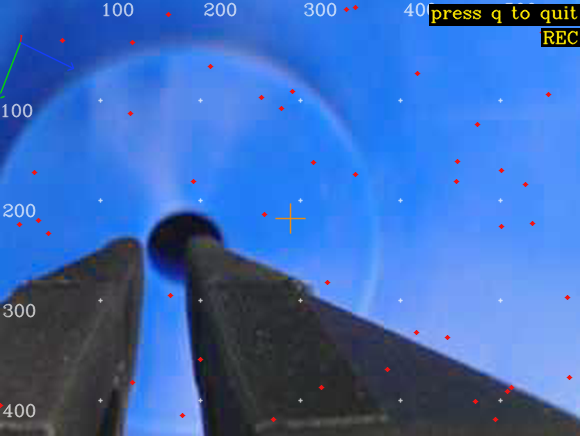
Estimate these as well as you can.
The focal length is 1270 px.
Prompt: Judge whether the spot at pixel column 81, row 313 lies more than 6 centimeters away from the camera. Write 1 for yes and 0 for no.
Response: 1

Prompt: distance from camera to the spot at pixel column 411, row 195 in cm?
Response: roughly 21.4 centimeters

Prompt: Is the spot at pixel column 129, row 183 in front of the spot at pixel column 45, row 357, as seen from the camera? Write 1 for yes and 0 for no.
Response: 0

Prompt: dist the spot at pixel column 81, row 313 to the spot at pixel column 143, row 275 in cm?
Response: roughly 5.3 centimeters

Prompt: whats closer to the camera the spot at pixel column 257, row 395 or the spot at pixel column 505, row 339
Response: the spot at pixel column 257, row 395

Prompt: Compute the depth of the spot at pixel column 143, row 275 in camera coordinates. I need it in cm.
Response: roughly 18.1 centimeters

